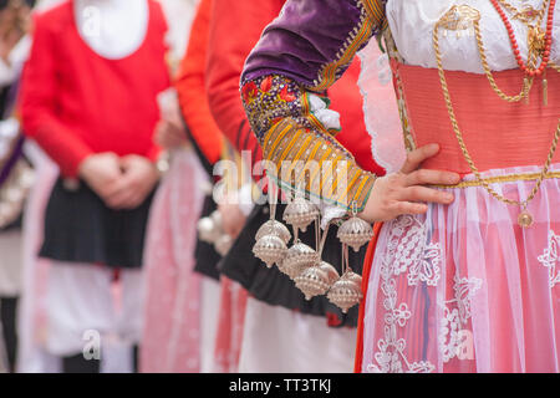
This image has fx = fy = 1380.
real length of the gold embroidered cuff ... 0.18 meters
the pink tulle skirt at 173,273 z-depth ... 3.78 meters
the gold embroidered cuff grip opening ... 0.09 meters
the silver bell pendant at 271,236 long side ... 0.13 meters
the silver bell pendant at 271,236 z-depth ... 2.18 meters
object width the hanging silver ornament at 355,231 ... 0.05 meters
